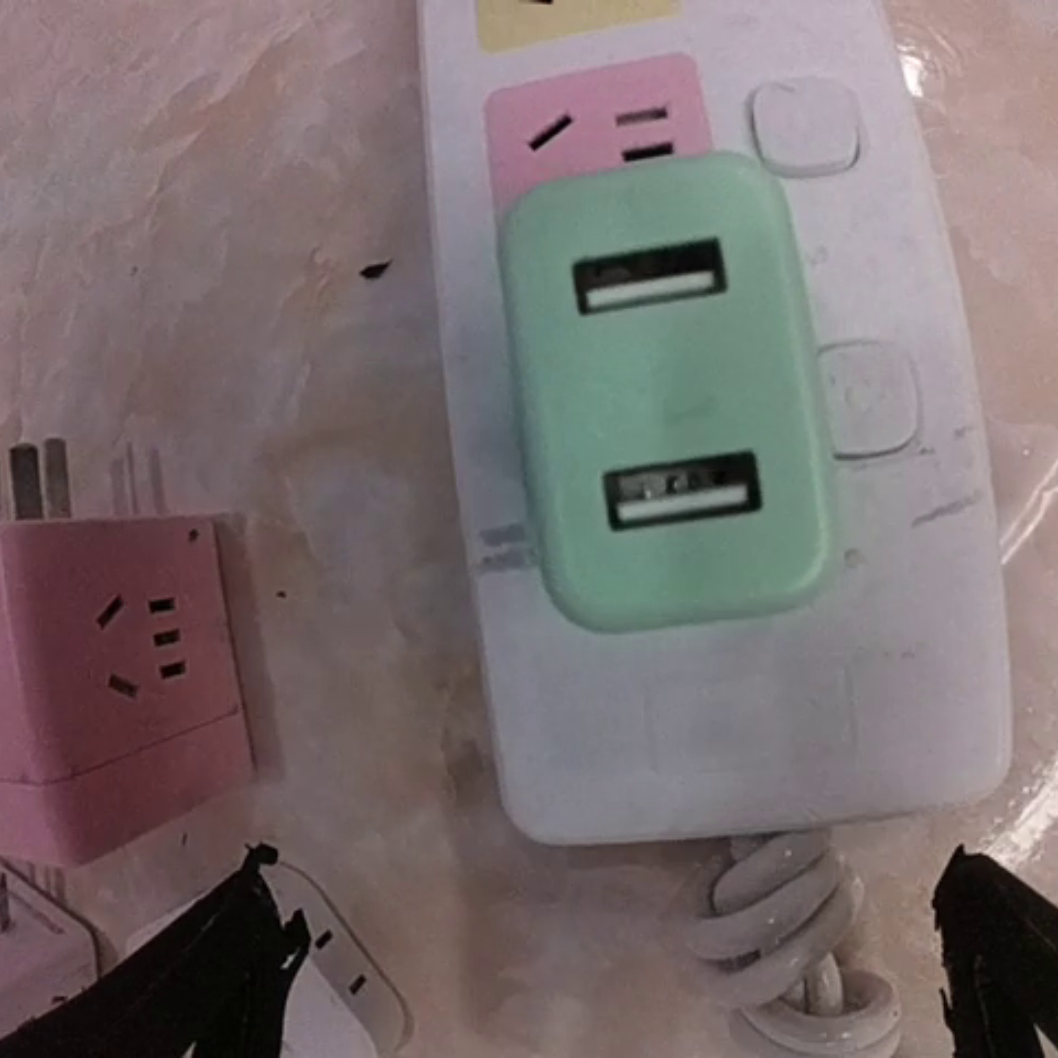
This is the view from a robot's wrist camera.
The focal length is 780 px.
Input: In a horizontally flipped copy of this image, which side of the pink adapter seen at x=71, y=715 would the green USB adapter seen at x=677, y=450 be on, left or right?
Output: Left
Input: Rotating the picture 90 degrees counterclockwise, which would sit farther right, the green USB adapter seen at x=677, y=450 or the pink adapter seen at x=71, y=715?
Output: The pink adapter
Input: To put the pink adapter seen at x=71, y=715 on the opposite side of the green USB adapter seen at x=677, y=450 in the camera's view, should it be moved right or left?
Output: Right
